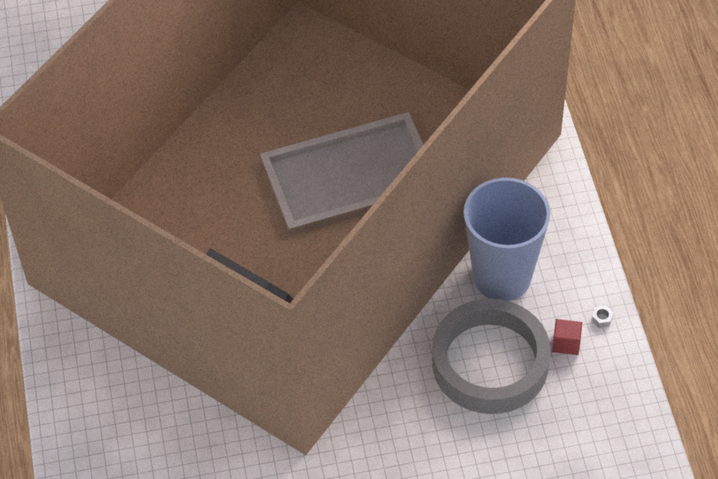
* **deeper of the spot at pixel (599, 90) and the tray @ (339, 171):** The spot at pixel (599, 90)
* **the spot at pixel (372, 35)-the spot at pixel (528, 377) closer to camera:** The spot at pixel (528, 377)
* **camera range to the cup @ (505, 224):** 5.2 ft
* **the nut @ (602, 311) distance from viewpoint:** 5.1 ft
* **true distance the spot at pixel (372, 35) to the nut @ (602, 311):** 1.2 ft
* **range the spot at pixel (120, 220) to the spot at pixel (569, 94):** 4.2 ft
